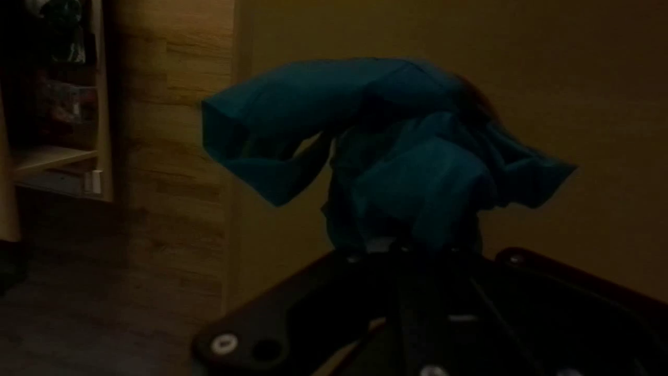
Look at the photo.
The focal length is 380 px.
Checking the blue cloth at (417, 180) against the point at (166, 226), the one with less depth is the blue cloth at (417, 180).
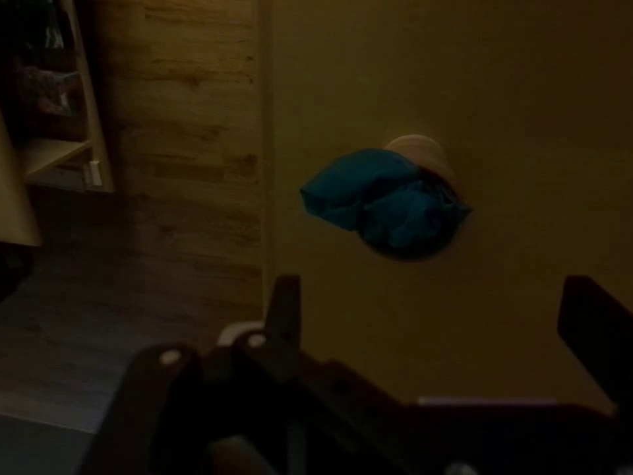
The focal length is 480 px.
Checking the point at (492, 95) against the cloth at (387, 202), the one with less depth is the cloth at (387, 202).
